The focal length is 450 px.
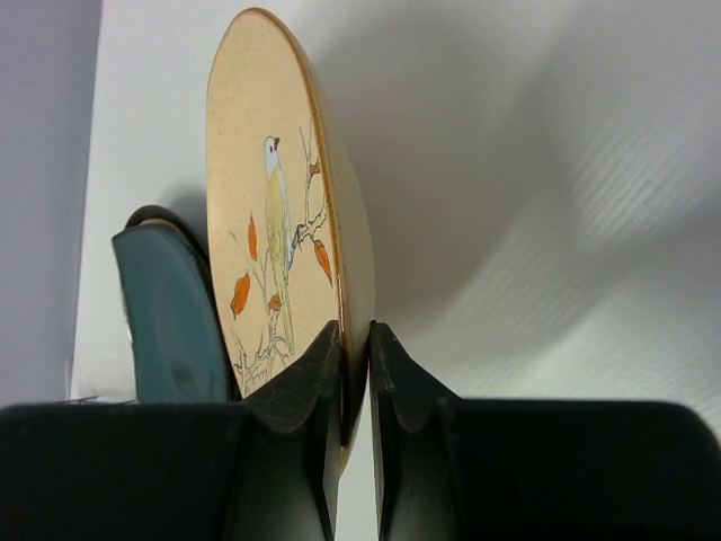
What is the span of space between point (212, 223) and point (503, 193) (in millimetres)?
180

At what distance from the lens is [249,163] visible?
0.23 metres

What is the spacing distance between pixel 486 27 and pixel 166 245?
259mm

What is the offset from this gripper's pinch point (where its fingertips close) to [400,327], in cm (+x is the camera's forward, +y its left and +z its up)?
(9.3, -2.4, -1.1)

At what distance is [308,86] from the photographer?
0.13m

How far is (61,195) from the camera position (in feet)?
1.91

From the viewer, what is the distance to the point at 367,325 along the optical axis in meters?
0.13

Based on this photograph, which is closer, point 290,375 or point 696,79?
point 290,375

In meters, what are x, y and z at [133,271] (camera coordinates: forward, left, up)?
(0.394, 0.199, -0.002)

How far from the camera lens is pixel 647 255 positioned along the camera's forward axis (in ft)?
0.51

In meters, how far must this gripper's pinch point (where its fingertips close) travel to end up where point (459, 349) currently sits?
0.09

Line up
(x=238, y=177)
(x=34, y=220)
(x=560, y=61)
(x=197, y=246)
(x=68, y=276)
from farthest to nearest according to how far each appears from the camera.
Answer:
(x=68, y=276)
(x=34, y=220)
(x=197, y=246)
(x=238, y=177)
(x=560, y=61)

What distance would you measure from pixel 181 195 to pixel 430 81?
26.3 centimetres

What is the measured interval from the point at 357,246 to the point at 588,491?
10.6 centimetres

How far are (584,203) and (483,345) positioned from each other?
7.9 cm

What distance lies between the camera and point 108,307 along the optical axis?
1.906ft

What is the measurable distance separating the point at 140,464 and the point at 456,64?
0.653 ft

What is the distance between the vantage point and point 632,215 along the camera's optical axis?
0.515 feet

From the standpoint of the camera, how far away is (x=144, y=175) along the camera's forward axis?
1.408ft

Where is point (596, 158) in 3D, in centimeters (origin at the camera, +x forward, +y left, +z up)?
(16.2, -8.8, 4.1)

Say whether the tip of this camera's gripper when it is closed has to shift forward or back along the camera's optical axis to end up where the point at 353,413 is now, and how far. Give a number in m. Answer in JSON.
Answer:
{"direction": "back", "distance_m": 0.027}

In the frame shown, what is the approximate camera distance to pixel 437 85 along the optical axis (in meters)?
0.20

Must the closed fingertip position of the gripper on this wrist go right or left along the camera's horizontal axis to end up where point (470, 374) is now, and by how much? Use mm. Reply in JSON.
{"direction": "right", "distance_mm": 56}

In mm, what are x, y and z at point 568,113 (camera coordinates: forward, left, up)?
(165, -79, 58)

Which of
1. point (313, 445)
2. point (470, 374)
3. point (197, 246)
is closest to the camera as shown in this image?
point (313, 445)

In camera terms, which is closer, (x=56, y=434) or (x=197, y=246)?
(x=56, y=434)

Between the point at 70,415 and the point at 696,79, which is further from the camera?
the point at 696,79
